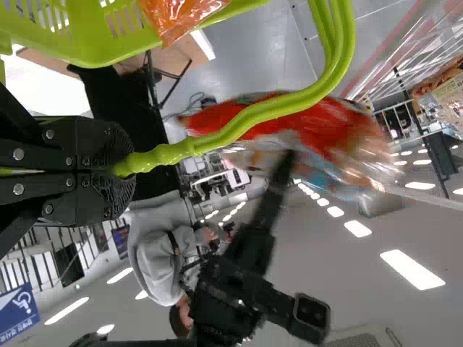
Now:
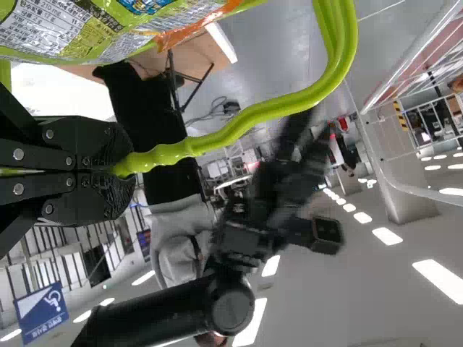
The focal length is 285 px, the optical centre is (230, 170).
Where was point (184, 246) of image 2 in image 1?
[161, 241]
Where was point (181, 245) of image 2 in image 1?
[158, 240]
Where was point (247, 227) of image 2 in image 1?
moved
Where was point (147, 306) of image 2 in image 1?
moved
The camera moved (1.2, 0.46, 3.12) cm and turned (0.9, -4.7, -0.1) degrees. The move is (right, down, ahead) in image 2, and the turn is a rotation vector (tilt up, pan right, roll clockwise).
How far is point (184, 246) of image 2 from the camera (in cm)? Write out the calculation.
In image 1: (161, 241)
Lens distortion: small
With the camera's turn undone = (161, 241) rotated by (-0.9, 4.7, 0.1) degrees = (185, 244)
Disparity in y = 244 - 246 = -2 px, too small to triangulate
Depth ≈ 140.8 cm
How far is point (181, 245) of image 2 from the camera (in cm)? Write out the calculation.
In image 1: (158, 240)
Lens distortion: small
With the camera's turn undone = (158, 240) rotated by (-0.9, 4.7, 0.1) degrees = (182, 243)
Disparity in y = 243 - 245 = -2 px, too small to triangulate
Depth ≈ 141.4 cm
